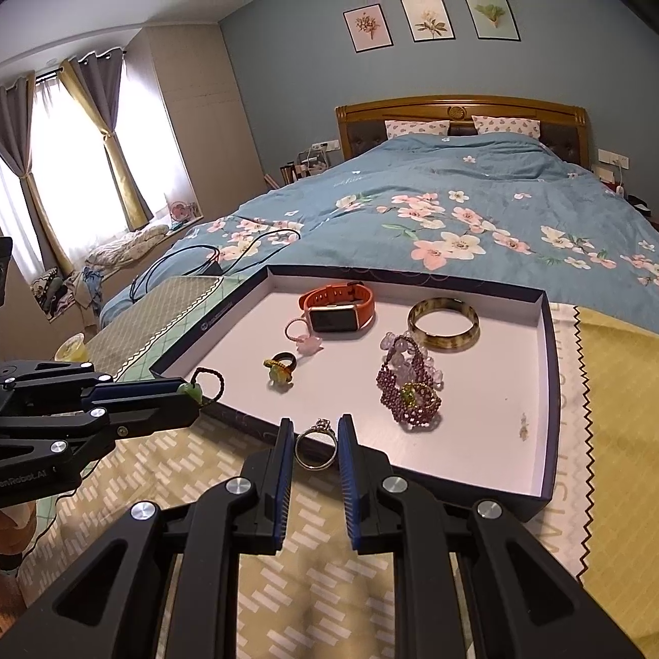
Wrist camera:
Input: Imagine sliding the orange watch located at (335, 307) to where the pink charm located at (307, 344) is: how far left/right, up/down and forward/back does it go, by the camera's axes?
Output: left: 2.4 cm; down: 3.1 cm; forward: 0.1 cm
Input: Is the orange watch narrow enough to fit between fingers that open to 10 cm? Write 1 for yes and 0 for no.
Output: 1
